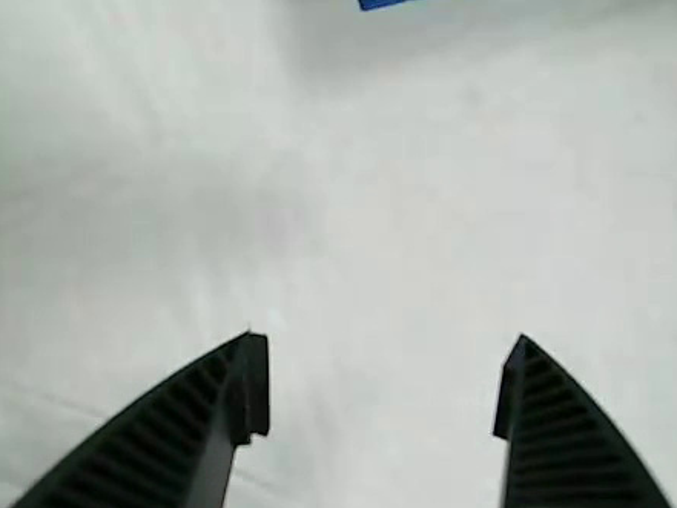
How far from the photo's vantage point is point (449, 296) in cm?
18.5

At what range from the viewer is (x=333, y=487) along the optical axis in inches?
7.95

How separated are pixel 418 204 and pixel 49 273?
0.337ft

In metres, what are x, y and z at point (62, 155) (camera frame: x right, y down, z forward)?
(-0.073, -0.026, 0.180)

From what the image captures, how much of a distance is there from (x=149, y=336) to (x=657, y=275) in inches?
5.34

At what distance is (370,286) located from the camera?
186 millimetres

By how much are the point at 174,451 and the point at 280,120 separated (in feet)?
0.327

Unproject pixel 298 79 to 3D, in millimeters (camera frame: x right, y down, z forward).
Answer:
(-10, -44, 173)

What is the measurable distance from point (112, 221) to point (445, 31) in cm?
9.9

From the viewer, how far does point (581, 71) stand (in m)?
0.169

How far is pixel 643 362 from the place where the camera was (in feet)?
0.616

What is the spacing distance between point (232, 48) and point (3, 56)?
0.059 m

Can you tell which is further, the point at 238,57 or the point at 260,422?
the point at 238,57

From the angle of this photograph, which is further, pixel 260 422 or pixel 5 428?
pixel 5 428

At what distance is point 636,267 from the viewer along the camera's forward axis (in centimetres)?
18.1

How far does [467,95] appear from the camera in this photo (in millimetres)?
172

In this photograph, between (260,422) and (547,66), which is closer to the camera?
(260,422)

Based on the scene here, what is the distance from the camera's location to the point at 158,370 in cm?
19.5

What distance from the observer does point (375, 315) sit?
0.188 meters

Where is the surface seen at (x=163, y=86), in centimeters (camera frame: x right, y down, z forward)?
(-4.4, -4.2, 17.4)

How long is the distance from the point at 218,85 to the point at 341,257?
0.178ft
